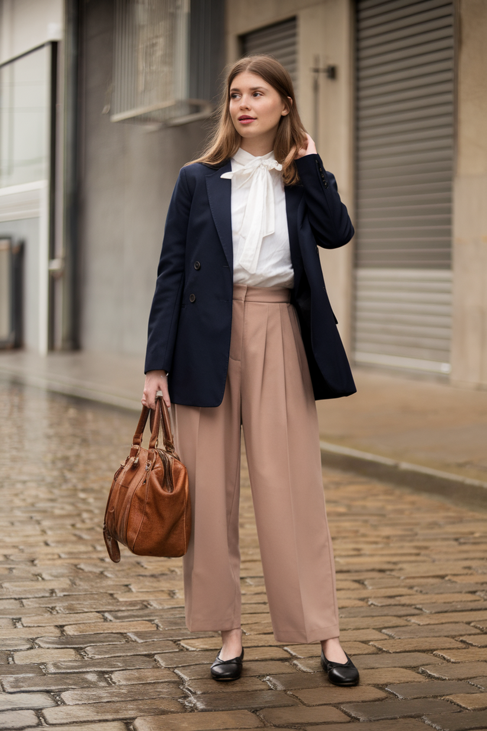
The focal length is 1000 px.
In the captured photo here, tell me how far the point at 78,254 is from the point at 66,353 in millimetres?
2096

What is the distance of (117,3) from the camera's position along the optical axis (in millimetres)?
16766

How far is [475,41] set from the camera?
35.4ft

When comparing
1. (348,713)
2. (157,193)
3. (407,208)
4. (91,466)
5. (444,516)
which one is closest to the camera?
(348,713)

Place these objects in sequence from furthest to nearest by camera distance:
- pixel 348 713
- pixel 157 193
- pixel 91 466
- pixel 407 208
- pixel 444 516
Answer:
pixel 157 193 > pixel 407 208 > pixel 91 466 > pixel 444 516 > pixel 348 713

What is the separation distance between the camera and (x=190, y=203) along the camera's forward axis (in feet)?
10.7

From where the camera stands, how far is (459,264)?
443 inches

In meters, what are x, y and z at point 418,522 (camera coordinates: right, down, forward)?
(0.99, 0.89, 5.65)

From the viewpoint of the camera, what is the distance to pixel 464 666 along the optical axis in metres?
3.31

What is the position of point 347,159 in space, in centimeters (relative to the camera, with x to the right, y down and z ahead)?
(133, -264, 1284)

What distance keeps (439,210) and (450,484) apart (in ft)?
19.8

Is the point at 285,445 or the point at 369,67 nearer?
the point at 285,445

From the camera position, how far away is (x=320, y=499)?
10.7 ft

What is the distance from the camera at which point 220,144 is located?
3.29 metres

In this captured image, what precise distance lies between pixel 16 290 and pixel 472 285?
10.8 m

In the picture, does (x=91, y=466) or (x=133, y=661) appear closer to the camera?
(x=133, y=661)

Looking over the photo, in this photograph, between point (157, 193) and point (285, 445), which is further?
point (157, 193)

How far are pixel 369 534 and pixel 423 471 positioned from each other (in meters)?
1.45

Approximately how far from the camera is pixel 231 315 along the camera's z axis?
317cm

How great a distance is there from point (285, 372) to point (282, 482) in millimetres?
352

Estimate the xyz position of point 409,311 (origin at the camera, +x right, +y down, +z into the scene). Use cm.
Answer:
(203, -65, 1223)

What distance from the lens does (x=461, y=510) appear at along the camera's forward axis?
19.7 feet

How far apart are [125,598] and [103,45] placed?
15226mm
